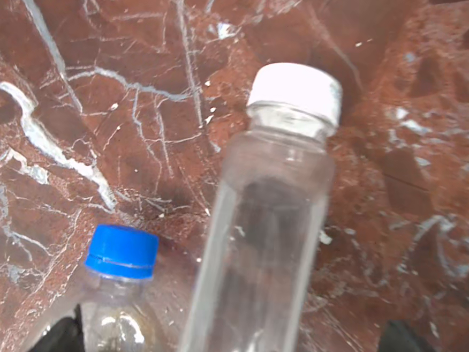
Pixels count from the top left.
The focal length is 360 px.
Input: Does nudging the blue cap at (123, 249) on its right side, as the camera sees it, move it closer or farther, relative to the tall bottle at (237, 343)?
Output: farther
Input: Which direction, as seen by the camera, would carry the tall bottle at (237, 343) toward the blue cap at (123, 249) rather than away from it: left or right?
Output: left
